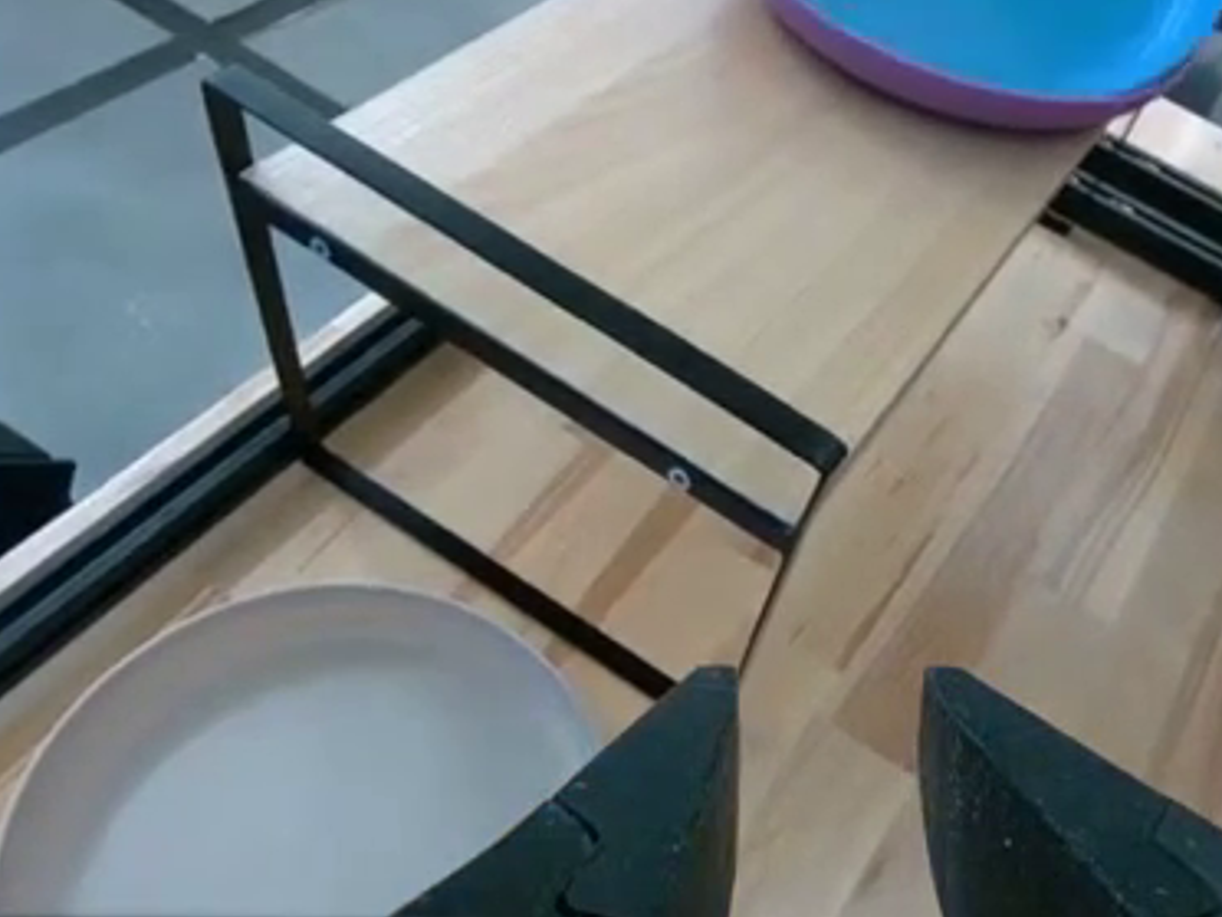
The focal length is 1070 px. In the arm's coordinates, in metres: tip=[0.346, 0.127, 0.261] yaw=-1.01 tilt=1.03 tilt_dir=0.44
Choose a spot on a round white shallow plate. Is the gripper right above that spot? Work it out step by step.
Round white shallow plate: pixel (333, 734)
Spot straight below the gripper: below the image
Gap right in the image ≈ -0.108 m
Gap up in the image ≈ 0.121 m
Image right, in the arm's axes = (cos(yaw), sin(yaw)) = (cos(-1.01), sin(-1.01)) = (0.532, -0.847)
Image up, in the arm's axes = (-sin(yaw), cos(yaw)) = (0.847, 0.532)
Move = gap right * image right + gap up * image up = -0.108 * (0.532, -0.847) + 0.121 * (0.847, 0.532) = (0.045, 0.156) m
Target = tip + move = (0.346, 0.127) + (0.045, 0.156) = (0.391, 0.283) m
Distance to move = sqrt(0.045^2 + 0.156^2) = 0.162 m
Lined up (within 0.02 m)? 0.162 >= 0.02, so no
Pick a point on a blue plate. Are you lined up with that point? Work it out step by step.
Blue plate: pixel (1062, 14)
Spot straight below the gripper: below the image
Gap right in the image ≈ 0.132 m
Gap up in the image ≈ 0.362 m
Image right, in the arm's axes = (cos(yaw), sin(yaw)) = (cos(-1.01), sin(-1.01)) = (0.532, -0.847)
Image up, in the arm's axes = (-sin(yaw), cos(yaw)) = (0.847, 0.532)
Move = gap right * image right + gap up * image up = 0.132 * (0.532, -0.847) + 0.362 * (0.847, 0.532) = (0.377, 0.081) m
Target = tip + move = (0.346, 0.127) + (0.377, 0.081) = (0.723, 0.208) m
Distance to move = sqrt(0.377^2 + 0.081^2) = 0.386 m
Lined up (within 0.02 m)? 0.386 >= 0.02, so no
